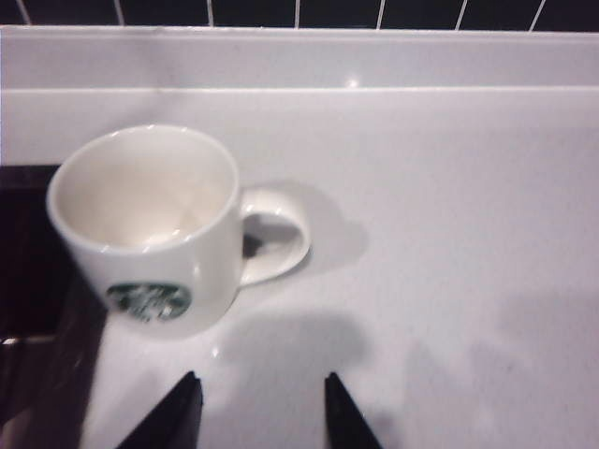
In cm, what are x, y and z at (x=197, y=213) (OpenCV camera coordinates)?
(-6.6, -0.6, 26.3)

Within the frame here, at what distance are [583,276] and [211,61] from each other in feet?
1.15

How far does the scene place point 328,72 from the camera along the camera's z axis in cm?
41.7

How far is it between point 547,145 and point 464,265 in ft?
0.60

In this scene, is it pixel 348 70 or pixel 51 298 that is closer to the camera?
pixel 51 298

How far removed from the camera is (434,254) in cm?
30.1

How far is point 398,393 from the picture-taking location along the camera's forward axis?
0.773 feet

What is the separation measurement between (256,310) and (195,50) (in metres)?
0.25

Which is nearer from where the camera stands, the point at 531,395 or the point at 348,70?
the point at 531,395

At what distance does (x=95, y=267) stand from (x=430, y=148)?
295 mm

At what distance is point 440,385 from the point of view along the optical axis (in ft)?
0.79

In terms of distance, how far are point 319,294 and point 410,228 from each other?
0.09m

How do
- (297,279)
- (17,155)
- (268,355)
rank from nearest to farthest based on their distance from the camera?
1. (268,355)
2. (297,279)
3. (17,155)

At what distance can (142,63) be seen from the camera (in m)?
0.39

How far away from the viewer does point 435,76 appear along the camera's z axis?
0.43 metres

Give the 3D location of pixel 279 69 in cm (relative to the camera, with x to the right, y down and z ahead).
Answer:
(-2.4, -14.7, 40.9)

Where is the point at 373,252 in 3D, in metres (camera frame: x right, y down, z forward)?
(0.049, 0.020, 0.300)

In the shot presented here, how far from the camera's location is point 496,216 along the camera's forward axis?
0.33m

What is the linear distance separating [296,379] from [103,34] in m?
0.33

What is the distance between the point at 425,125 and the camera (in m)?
0.40

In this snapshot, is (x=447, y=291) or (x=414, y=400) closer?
(x=414, y=400)

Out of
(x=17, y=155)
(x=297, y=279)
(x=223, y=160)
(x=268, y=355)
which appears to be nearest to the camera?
(x=223, y=160)

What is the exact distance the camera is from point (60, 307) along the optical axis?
25.2cm
